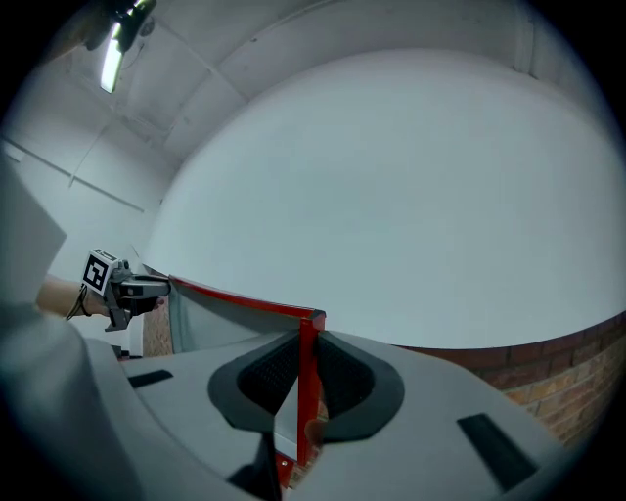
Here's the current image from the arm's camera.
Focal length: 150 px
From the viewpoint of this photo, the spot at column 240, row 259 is 310 millimetres away.
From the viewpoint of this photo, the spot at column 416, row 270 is 165 millimetres away.
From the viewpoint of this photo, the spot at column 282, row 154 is 371 millimetres away.
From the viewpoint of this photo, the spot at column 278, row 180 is 336 millimetres away.
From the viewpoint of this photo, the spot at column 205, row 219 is 470 millimetres away.
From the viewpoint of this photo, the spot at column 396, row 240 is 186 millimetres away.
